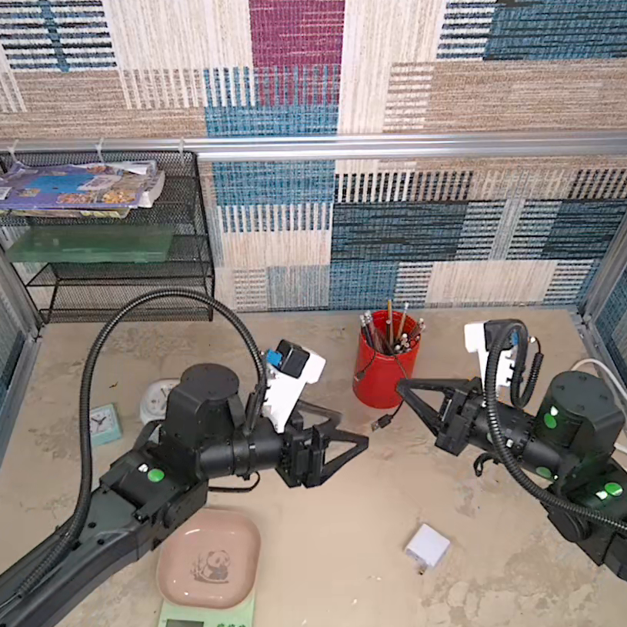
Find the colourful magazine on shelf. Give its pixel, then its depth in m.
(74, 186), 0.843 m
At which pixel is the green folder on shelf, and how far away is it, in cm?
(36, 243), 101.5 cm
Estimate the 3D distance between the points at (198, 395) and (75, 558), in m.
0.173
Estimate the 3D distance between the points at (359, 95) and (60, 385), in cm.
75.4
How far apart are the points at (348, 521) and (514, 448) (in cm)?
39.6
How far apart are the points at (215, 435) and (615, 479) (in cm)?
39.3
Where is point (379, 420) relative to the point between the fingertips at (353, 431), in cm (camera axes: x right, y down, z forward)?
3.5, -1.1, 2.5
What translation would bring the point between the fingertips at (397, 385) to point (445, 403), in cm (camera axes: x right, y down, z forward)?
4.6, 2.0, -3.9
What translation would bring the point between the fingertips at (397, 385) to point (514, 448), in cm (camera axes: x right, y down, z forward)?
10.8, 6.5, -8.0
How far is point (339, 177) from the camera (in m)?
1.032
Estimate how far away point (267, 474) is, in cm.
64.7
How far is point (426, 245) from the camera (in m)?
1.153
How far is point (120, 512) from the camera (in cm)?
51.7
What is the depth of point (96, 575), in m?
0.492
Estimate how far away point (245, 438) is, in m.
0.603
